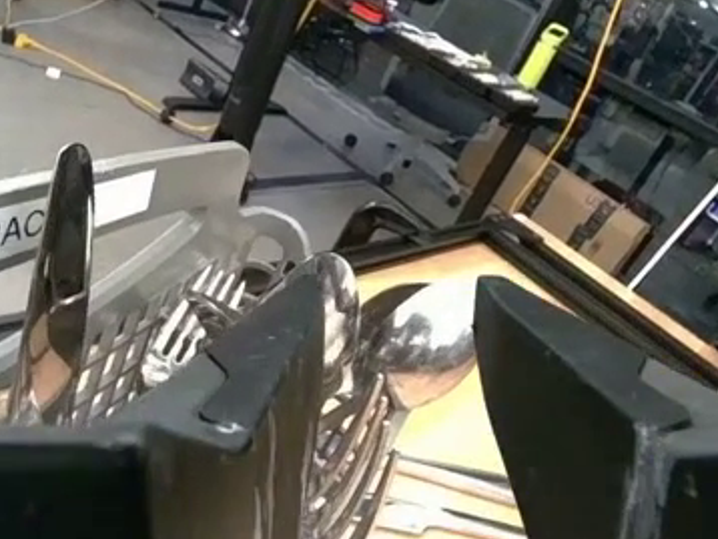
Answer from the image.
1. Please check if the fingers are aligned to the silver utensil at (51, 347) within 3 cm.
no
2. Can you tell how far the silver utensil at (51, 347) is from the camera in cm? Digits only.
13.4
